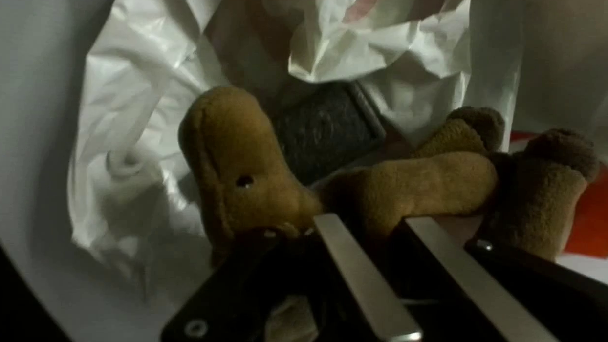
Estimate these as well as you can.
What distance separates the spot at pixel <140, 33> from the camera in cm? About 22 cm.
Give an estimate of the distance between the spot at pixel <127, 303> and the spot at pixel <566, 65>. Give it in cm. About 44 cm.
What's the camera depth reading for the spot at pixel <141, 167> in cm? About 26 cm.
Would you say the spot at pixel <127, 303> is behind the spot at pixel <566, 65>, depth-wise, from the camera's view? Yes.
Next, the distance between the spot at pixel <277, 235> and the spot at pixel <141, 167>. Give it in cm. About 17 cm.
